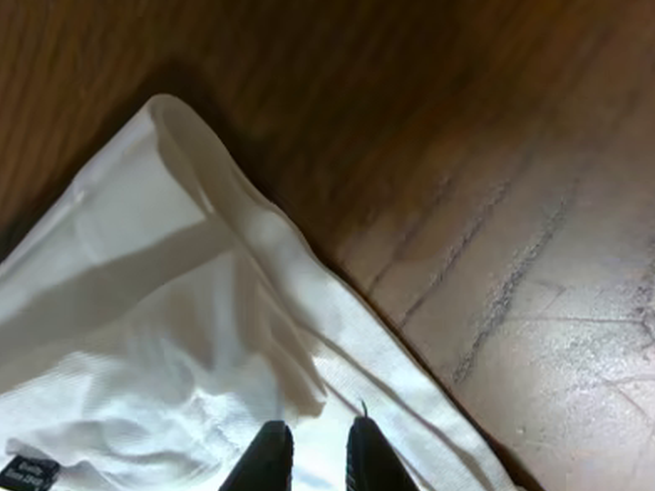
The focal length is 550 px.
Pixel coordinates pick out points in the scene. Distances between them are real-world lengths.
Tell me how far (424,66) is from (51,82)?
86 mm

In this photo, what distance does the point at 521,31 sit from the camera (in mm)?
99

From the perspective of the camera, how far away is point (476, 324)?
0.122 m

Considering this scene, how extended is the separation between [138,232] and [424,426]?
0.084 m

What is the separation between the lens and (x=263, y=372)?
5.08 inches

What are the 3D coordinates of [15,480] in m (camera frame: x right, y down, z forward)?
(-0.094, 0.071, 0.159)

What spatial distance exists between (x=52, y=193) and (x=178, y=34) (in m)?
0.055

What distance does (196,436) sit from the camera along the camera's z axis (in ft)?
0.464

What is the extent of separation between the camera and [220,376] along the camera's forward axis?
130 mm

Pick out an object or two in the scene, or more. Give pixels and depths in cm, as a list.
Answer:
- small dark label (29, 470): 15.9 cm

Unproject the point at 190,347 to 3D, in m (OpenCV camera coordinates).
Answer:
(-0.033, 0.025, 0.130)

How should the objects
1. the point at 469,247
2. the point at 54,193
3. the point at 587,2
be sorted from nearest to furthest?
the point at 587,2
the point at 469,247
the point at 54,193

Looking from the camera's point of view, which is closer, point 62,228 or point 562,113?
point 562,113

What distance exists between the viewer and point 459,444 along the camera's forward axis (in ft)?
0.438

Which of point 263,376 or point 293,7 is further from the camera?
point 263,376

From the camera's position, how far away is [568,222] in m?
0.109

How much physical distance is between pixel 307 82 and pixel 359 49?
0.041ft

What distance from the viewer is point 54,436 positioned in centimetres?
15.1
